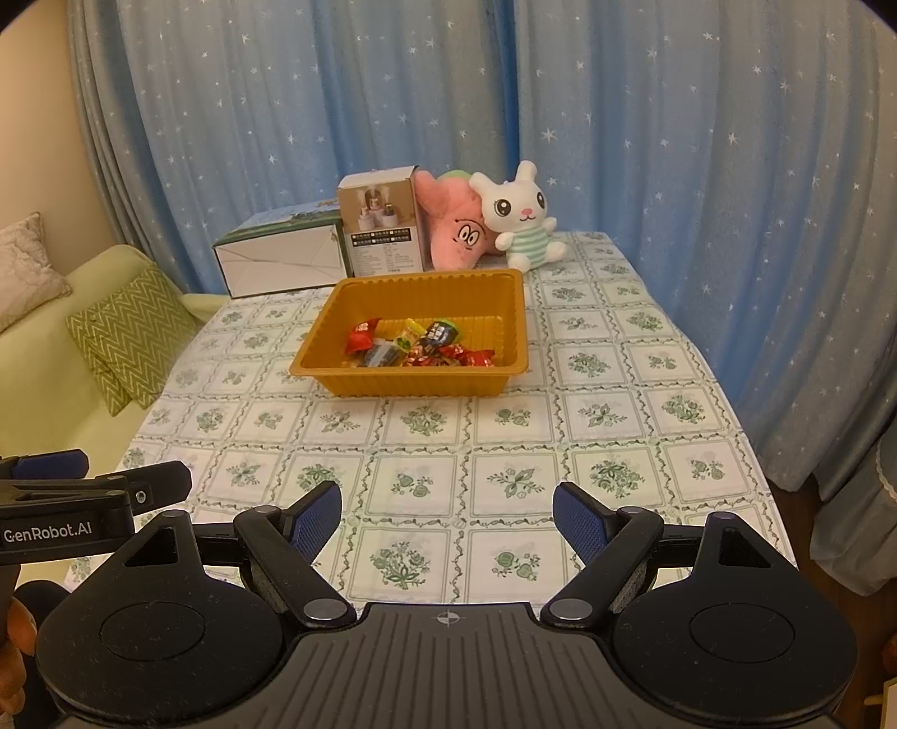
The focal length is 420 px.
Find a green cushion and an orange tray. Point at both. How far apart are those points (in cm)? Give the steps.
Green cushion: pixel (132, 335), depth: about 104.2 cm
Orange tray: pixel (484, 302), depth: about 57.9 cm
Gap across the image: about 104.7 cm
Depth gap = 104.2 - 57.9 = 46.3 cm
Distance = sqrt(gap across the image^2 + depth gap^2) = sqrt(104.7^2 + 46.3^2) = 114.5 cm
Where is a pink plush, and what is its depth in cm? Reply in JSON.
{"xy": [459, 234], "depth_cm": 68.1}
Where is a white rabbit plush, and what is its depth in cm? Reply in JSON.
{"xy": [512, 206], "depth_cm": 62.5}
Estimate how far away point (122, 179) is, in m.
1.04
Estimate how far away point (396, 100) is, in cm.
77.6
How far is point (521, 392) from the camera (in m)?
0.48
